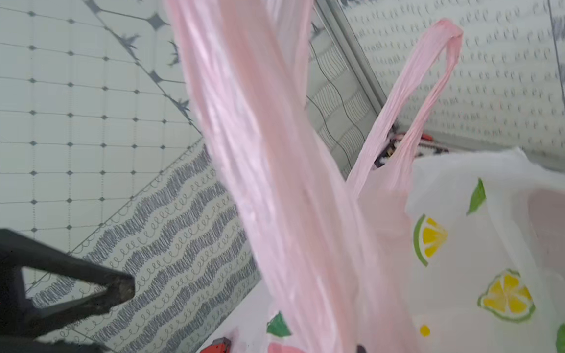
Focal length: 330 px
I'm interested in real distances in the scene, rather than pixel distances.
### how far apart point x=529, y=345 and point x=459, y=343
Reply in plain English.
About 2.3 in, straight-line.

### how far past point x=95, y=29 is point x=200, y=332, depth-wise
Reply in plain English.
by 6.9 in

### Camera distance of point x=512, y=302? Reply in plain English.
Roughly 10.9 in.

### Which is nearer to the camera, would you say: point x=459, y=343 or point x=326, y=78? Reply in plain English.
The closer one is point x=459, y=343.

### From the camera's point of view, which is nearer: point x=529, y=345 or point x=447, y=167? Reply in plain English.
That would be point x=529, y=345.

